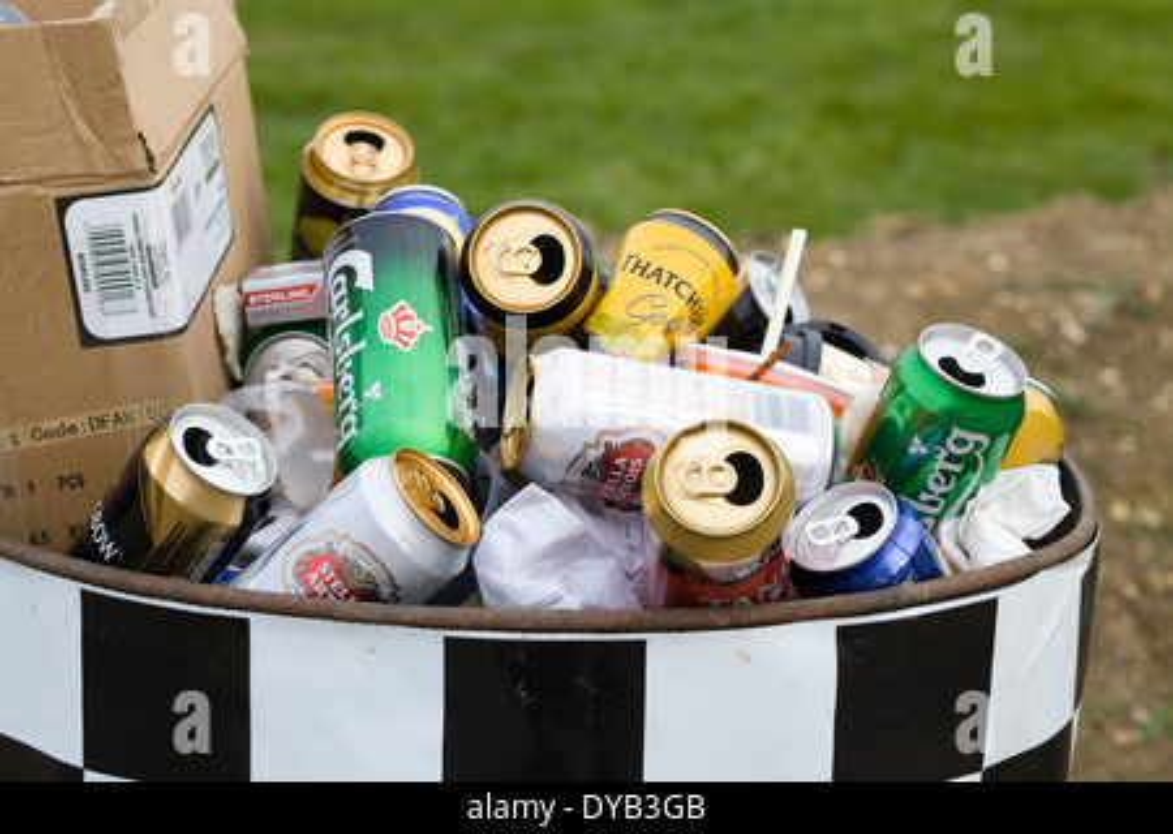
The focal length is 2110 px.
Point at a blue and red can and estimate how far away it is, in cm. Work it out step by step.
Position in the image: (858, 543)
Endpoints: (783, 546), (931, 540)
Size in the image = sqrt((931 - 783)^2 + (546 - 540)^2) = 148 px
True size ≈ 7.1 cm
Depth = focal length * true size / size in the image = 2110 * 7.1 / 148 = 101.2 cm
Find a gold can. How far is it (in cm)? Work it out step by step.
Position in the image: (183, 496)
Endpoints: (105, 564), (261, 433)
Size in the image = sqrt((261 - 105)^2 + (564 - 433)^2) = 204 px
True size ≈ 9.7 cm
Depth = focal length * true size / size in the image = 2110 * 9.7 / 204 = 100.3 cm
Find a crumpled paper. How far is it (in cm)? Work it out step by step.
Position in the image: (561, 553)
Endpoints: (478, 548), (642, 559)
Size in the image = sqrt((642 - 478)^2 + (559 - 548)^2) = 164 px
True size ≈ 8.0 cm
Depth = focal length * true size / size in the image = 2110 * 8.0 / 164 = 102.9 cm
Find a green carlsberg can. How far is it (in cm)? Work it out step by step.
Position in the image: (397, 342)
Endpoints: (384, 215), (407, 446)
Size in the image = sqrt((407 - 384)^2 + (446 - 215)^2) = 232 px
True size ≈ 11.9 cm
Depth = focal length * true size / size in the image = 2110 * 11.9 / 232 = 108.2 cm
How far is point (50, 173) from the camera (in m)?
1.038
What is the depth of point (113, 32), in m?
1.022
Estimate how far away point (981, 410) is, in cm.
104.9
